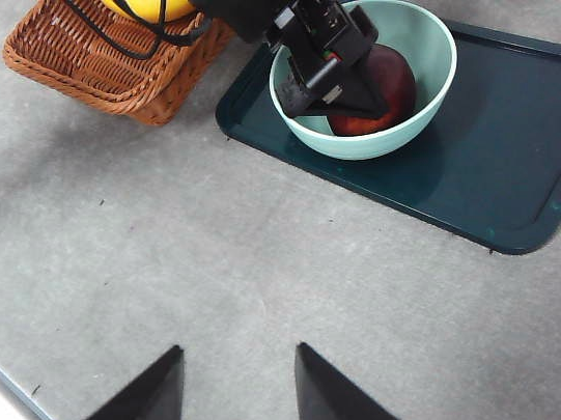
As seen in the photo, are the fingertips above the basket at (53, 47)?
no

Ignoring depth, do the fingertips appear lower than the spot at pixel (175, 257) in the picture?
yes

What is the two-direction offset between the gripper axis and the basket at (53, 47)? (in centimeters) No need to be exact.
18 to the left / 9 up

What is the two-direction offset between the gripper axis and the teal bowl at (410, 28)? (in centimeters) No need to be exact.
12 to the right / 10 up

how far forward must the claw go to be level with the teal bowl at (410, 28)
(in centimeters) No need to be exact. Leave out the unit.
26

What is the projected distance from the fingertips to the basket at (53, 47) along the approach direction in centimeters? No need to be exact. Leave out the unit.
40

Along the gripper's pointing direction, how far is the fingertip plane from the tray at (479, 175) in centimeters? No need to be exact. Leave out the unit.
21

